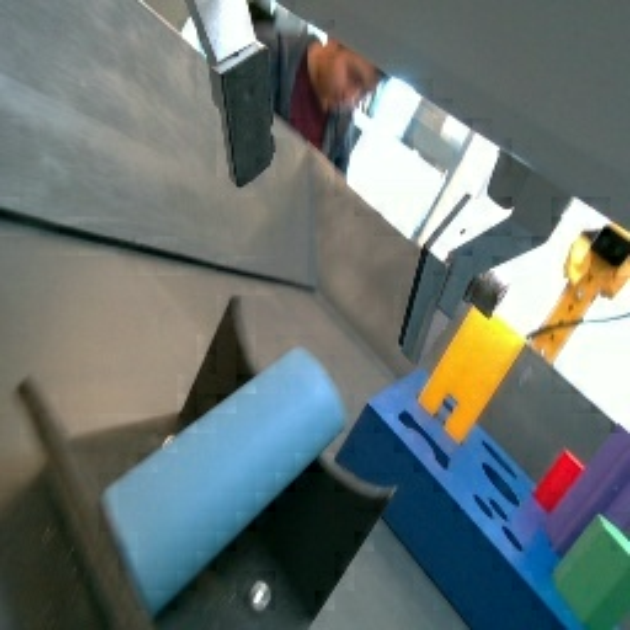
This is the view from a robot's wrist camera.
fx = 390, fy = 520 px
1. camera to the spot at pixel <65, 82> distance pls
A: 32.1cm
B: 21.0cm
A: 32.1cm
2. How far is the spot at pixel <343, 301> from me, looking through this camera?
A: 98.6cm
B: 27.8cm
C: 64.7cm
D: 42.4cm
C: 64.7cm
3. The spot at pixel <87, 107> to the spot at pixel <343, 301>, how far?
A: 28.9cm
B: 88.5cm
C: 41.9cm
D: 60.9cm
C: 41.9cm
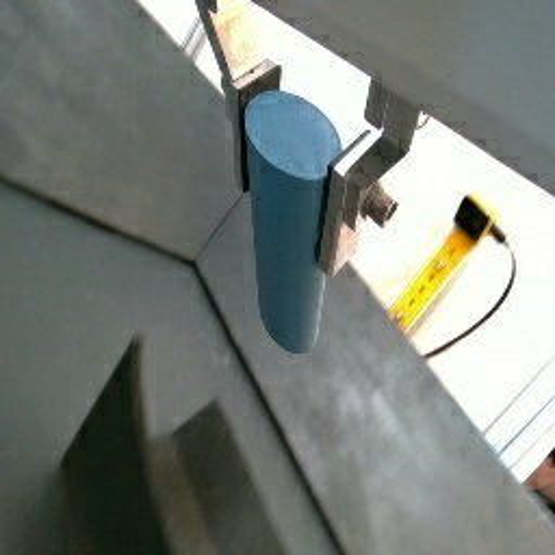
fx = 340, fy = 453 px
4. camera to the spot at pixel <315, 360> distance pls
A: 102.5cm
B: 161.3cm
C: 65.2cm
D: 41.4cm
D: 41.4cm
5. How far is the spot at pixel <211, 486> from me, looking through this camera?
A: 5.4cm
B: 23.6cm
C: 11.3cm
B: 23.6cm
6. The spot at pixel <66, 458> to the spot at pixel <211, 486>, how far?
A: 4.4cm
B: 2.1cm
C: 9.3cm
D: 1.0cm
C: 9.3cm
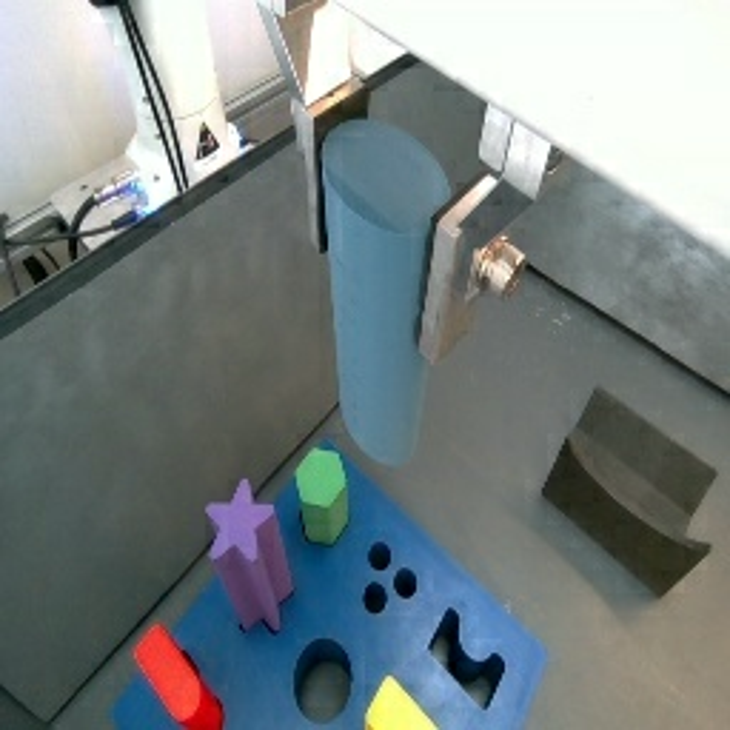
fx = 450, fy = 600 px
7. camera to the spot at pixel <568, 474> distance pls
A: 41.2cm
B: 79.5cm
A: 41.2cm
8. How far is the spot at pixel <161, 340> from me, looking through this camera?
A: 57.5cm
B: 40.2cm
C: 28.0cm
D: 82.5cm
B: 40.2cm
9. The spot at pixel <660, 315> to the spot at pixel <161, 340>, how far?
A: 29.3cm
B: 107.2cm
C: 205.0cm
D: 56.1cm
D: 56.1cm
